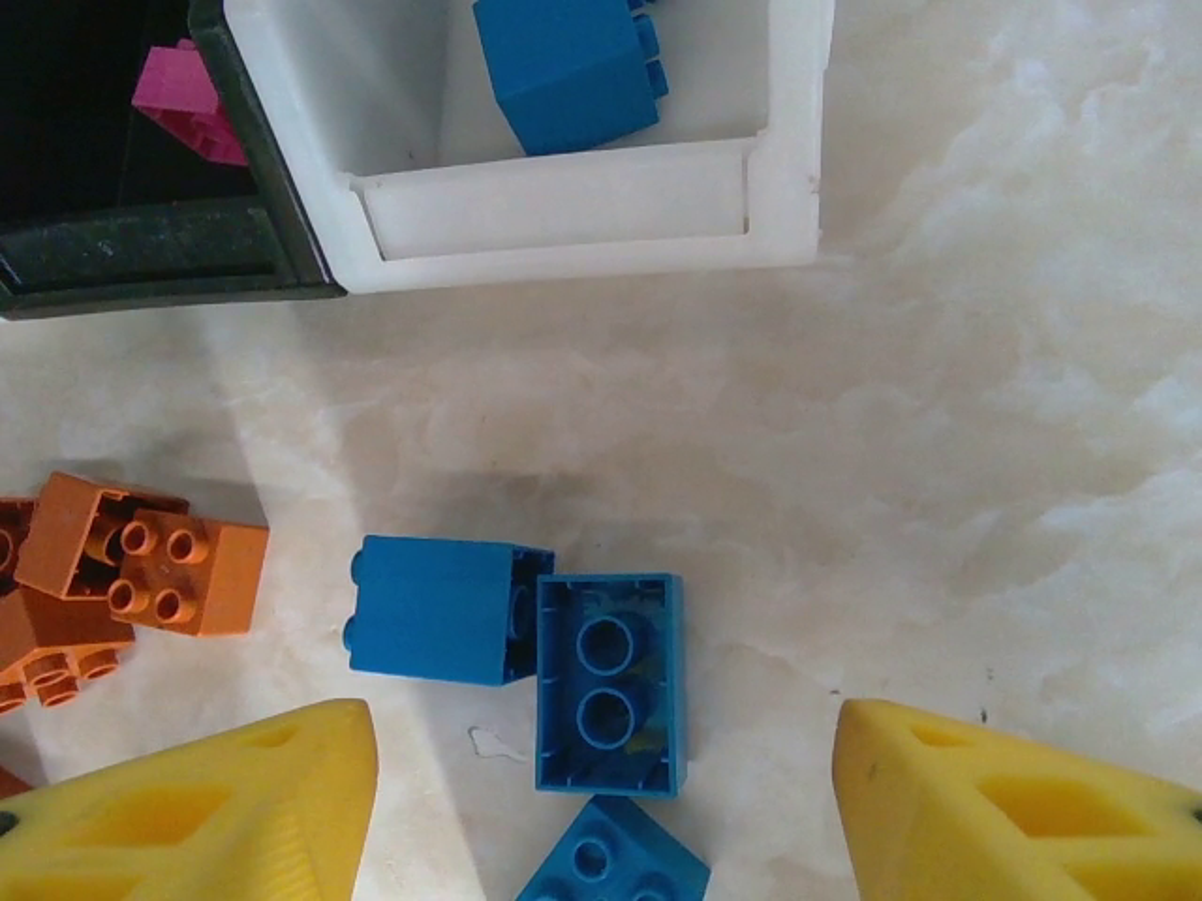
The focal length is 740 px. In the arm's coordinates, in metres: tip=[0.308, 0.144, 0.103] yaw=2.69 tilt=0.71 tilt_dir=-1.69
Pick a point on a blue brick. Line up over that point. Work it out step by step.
Blue brick: at (444, 609)
Where the gripper would land: (703, 680)
Error right in the image ≈ -0.054 m
Error up in the image ≈ 0.017 m
Image right, in the arm's axes = (cos(yaw), sin(yaw)) = (cos(2.69), sin(2.69)) = (-0.900, 0.436)
Image up, in the arm's axes = (-sin(yaw), cos(yaw)) = (-0.436, -0.900)
Move = error right × image right + error up × image up = -0.054 × (-0.900, 0.436) + 0.017 × (-0.436, -0.900) = (0.041, -0.039) m
New position = tip + move = (0.308, 0.144) + (0.041, -0.039) = (0.349, 0.105) m
Distance to move = √(0.041² + (-0.039)²) = 0.057 m
Lined up before the move (within 0.02 m)? 0.057 ≥ 0.02, so no
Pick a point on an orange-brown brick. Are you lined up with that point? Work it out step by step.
Orange-brown brick: at (190, 567)
Where the gripper would land: (703, 680)
Error right in the image ≈ -0.136 m
Error up in the image ≈ 0.028 m
Image right, in the arm's axes = (cos(yaw), sin(yaw)) = (cos(2.69), sin(2.69)) = (-0.900, 0.436)
Image up, in the arm's axes = (-sin(yaw), cos(yaw)) = (-0.436, -0.900)
Move = error right × image right + error up × image up = -0.136 × (-0.900, 0.436) + 0.028 × (-0.436, -0.900) = (0.110, -0.084) m
New position = tip + move = (0.308, 0.144) + (0.110, -0.084) = (0.418, 0.060) m
Distance to move = √(0.110² + (-0.084)²) = 0.138 m
Lined up (within 0.02 m)? 0.138 ≥ 0.02, so no
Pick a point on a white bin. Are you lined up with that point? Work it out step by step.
White bin: at (423, 196)
Where the gripper would land: (703, 680)
Error right in the image ≈ -0.055 m
Error up in the image ≈ 0.112 m
Image right, in the arm's axes = (cos(yaw), sin(yaw)) = (cos(2.69), sin(2.69)) = (-0.900, 0.436)
Image up, in the arm's axes = (-sin(yaw), cos(yaw)) = (-0.436, -0.900)
Move = error right × image right + error up × image up = -0.055 × (-0.900, 0.436) + 0.112 × (-0.436, -0.900) = (0.001, -0.125) m
New position = tip + move = (0.308, 0.144) + (0.001, -0.125) = (0.309, 0.019) m
Distance to move = √(0.001² + (-0.125)²) = 0.125 m
Lined up (within 0.02 m)? 0.125 ≥ 0.02, so no
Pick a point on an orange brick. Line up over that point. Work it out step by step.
Orange brick: at (68, 562)
Where the gripper would land: (703, 680)
Error right in the image ≈ -0.165 m
Error up in the image ≈ 0.030 m
Image right, in the arm's axes = (cos(yaw), sin(yaw)) = (cos(2.69), sin(2.69)) = (-0.900, 0.436)
Image up, in the arm's axes = (-sin(yaw), cos(yaw)) = (-0.436, -0.900)
Move = error right × image right + error up × image up = -0.165 × (-0.900, 0.436) + 0.030 × (-0.436, -0.900) = (0.135, -0.099) m
New position = tip + move = (0.308, 0.144) + (0.135, -0.099) = (0.443, 0.045) m
Distance to move = √(0.135² + (-0.099)²) = 0.167 m
Lined up before the move (within 0.02 m)? 0.167 ≥ 0.02, so no
